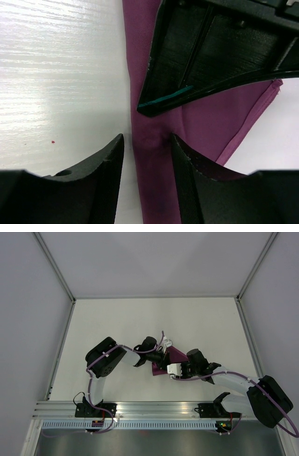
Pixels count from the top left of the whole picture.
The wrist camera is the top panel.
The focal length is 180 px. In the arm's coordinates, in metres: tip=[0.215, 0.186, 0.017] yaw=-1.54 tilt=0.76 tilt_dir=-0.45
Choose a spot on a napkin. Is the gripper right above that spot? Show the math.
Napkin: at (254, 119)
Spot straight below the gripper: (145, 137)
Gap right in the picture ≈ 0.133 m
Gap up in the picture ≈ 0.000 m
Picture right, in the arm's axes = (cos(yaw), sin(yaw)) = (cos(-1.54), sin(-1.54)) = (0.031, -1.000)
Picture up, in the arm's axes = (-sin(yaw), cos(yaw)) = (1.000, 0.031)
Move = gap right × picture right + gap up × picture up = 0.133 × (0.031, -1.000) + 0.000 × (1.000, 0.031) = (0.004, -0.133) m
New position = tip + move = (0.215, 0.186) + (0.004, -0.133) = (0.219, 0.053) m
Distance to move = √(0.004² + (-0.133)²) = 0.133 m
Lined up (within 0.02 m)? 0.133 ≥ 0.02, so no
